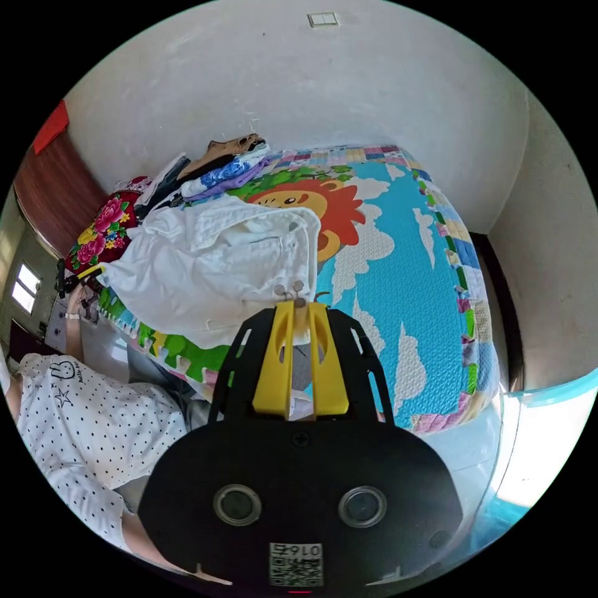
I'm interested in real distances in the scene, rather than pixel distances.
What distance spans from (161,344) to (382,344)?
560 millimetres

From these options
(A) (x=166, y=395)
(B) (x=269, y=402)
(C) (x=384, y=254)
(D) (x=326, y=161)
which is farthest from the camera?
(D) (x=326, y=161)

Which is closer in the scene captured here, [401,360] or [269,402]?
[269,402]

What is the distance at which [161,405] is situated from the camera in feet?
1.44

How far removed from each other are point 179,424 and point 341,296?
683mm

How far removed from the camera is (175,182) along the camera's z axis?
771 mm

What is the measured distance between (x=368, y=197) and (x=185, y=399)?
1.01 m

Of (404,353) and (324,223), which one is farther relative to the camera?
(324,223)

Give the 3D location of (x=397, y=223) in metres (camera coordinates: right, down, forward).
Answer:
(0.253, -0.213, 0.397)

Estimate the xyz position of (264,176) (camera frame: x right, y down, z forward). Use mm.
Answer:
(-192, -664, 762)

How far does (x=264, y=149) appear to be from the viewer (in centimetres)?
77.8

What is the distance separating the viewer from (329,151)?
2.664ft

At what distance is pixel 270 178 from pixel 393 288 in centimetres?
78.3

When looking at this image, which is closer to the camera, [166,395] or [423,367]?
[423,367]

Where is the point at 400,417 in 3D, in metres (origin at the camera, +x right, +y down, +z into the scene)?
(0.158, 0.180, 0.221)

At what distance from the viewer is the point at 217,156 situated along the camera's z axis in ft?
2.11

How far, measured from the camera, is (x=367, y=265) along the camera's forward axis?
14.13 inches

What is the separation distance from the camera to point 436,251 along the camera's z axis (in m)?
0.33

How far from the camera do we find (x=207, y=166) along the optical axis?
669mm

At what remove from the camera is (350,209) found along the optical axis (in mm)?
459

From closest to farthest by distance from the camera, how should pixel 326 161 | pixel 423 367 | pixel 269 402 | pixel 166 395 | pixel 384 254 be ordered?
pixel 269 402, pixel 423 367, pixel 384 254, pixel 166 395, pixel 326 161

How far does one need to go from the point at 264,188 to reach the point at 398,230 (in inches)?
23.63

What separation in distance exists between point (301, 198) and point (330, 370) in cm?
62.3
